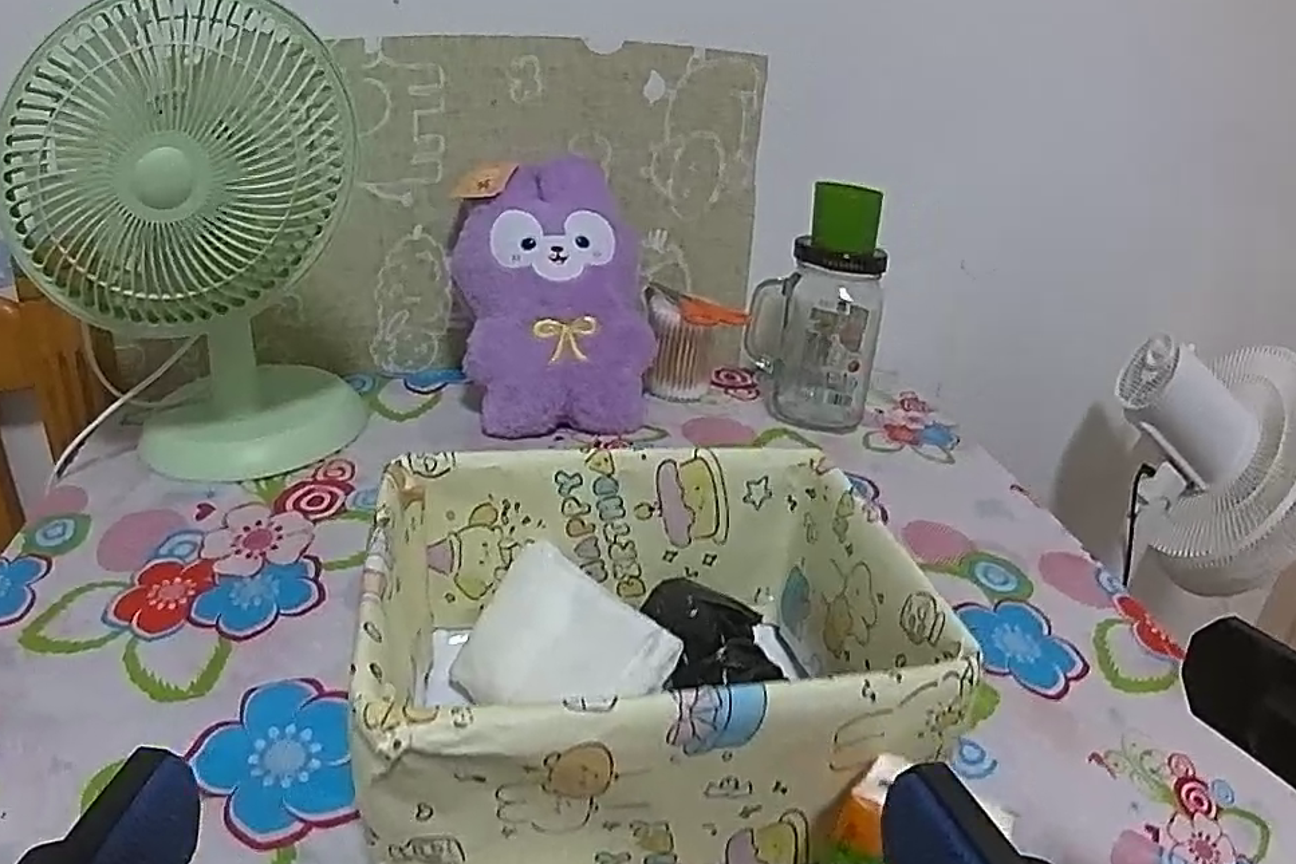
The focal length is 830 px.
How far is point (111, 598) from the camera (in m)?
0.41
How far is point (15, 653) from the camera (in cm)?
37.0
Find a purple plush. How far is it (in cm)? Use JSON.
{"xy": [544, 259], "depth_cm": 57.0}
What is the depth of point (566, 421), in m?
0.59
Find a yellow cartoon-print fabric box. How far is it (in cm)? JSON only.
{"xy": [493, 797], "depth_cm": 23.0}
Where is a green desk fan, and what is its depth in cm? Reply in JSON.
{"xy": [173, 156], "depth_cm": 37.9}
